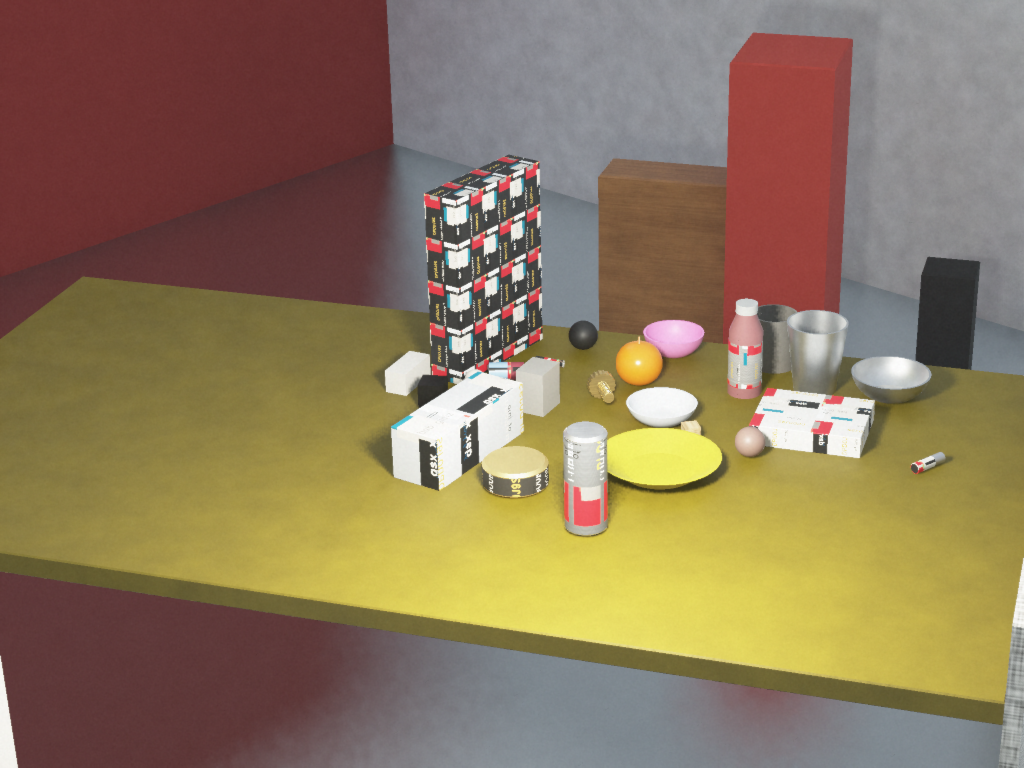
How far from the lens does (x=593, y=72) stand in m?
6.00

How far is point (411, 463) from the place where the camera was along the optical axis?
2560mm

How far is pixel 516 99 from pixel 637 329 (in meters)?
1.64

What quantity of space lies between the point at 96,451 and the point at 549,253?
3.23 metres

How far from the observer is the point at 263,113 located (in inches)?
247.36

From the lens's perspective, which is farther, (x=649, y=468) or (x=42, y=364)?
(x=42, y=364)

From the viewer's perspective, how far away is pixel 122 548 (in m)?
2.44

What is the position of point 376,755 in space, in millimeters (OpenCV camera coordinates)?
(-244, 669, 3611)

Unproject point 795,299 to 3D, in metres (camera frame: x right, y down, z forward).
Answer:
(0.653, -0.195, 4.616)

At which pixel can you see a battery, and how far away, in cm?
(504,369), 283.0 cm

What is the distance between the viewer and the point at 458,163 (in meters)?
6.54

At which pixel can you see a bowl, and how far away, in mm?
(674,337), 2941 mm

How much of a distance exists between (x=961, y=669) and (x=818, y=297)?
249.9 centimetres

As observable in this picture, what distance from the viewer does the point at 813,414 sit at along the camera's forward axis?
8.724ft

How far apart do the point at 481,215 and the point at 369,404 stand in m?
0.30

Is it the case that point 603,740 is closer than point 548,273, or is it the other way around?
point 603,740

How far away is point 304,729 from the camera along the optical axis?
3689 millimetres

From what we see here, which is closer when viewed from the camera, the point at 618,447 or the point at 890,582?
the point at 890,582

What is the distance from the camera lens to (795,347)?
2747 millimetres
